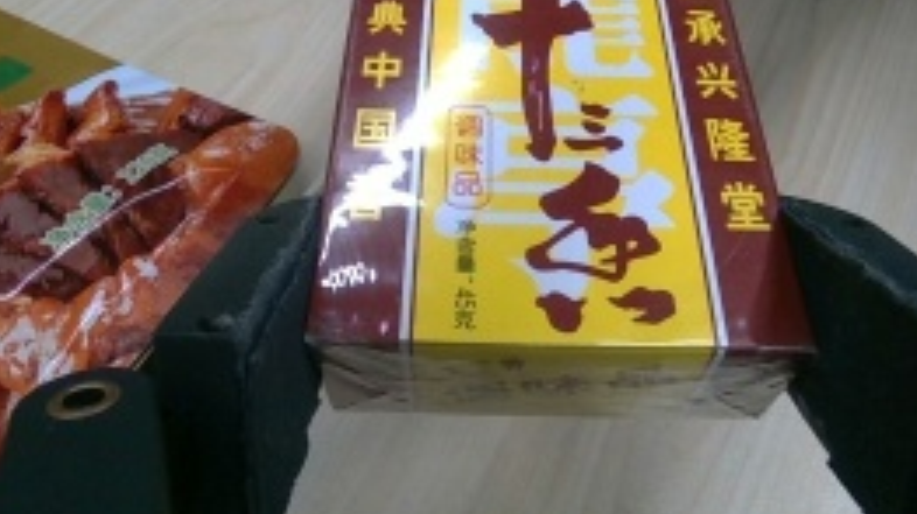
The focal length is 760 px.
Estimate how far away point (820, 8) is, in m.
0.26
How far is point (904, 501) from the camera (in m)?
0.07
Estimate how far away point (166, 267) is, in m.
0.19
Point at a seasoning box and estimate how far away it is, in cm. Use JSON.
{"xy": [558, 277], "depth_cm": 7.6}
